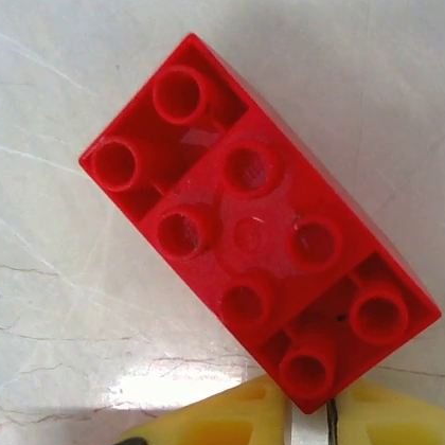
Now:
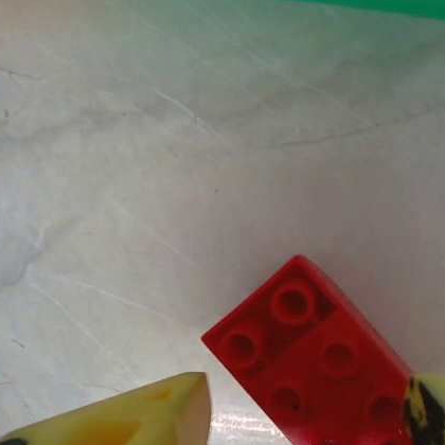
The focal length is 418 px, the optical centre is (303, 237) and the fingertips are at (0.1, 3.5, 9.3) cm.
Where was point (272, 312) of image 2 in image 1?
[155, 107]
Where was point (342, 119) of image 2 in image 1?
out of view
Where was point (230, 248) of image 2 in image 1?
[127, 61]
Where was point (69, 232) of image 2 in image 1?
out of view
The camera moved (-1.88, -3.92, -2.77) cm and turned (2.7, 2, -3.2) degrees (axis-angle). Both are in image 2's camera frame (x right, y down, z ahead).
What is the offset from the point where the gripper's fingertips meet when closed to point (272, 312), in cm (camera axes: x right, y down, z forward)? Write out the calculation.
Same point in image 1: (155, 107)
Lens distortion: small
Without the rotation = (155, 107) rotated by (-2.7, -2, 3.2) degrees = (148, 118)
Parallax in y = 118 - 312 = -194 px
Pixels from centre = 118 - 237 = -119 px
Depth = (focal length * move down - pixels from centre * move ahead) / parallax = (418 * (-3.92) - (-119) * (-2.77)) / (-194) = (-1638.56 - 329.63) / (-194) = -1968.19 / (-194) = 10.1 cm
Right of the camera = (x - centre x) * depth / focal length = (272 - 303) * 10.1 / 418 = -0.7 cm
Down from the camera = (y - centre y) * depth / focal length = (312 - 237) * 10.1 / 418 = 1.8 cm
Offset = (right, down, depth) - fingertips = (-0.7, 1.8, 10.1) - (0.1, 3.5, 9.3) = (-0.8, -1.7, 0.8) cm
If I closed now, would that point be between the fingertips? no
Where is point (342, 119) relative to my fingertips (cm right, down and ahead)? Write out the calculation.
Same point in image 1: out of view, so can't triangulate
Depth ≈ 11.0 cm
Right of the camera = (x - centre x) * depth / focal length = (342 - 303) * 11.0 / 418 = 1.0 cm
Down from the camera = (y - centre y) * depth / focal length = (119 - 237) * 11.0 / 418 = -3.1 cm
Offset = (right, down, depth) - fingertips = (1.0, -3.1, 11.0) - (0.1, 3.5, 9.3) = (0.9, -6.6, 1.7) cm
If I closed now, would that point be between the fingertips? no
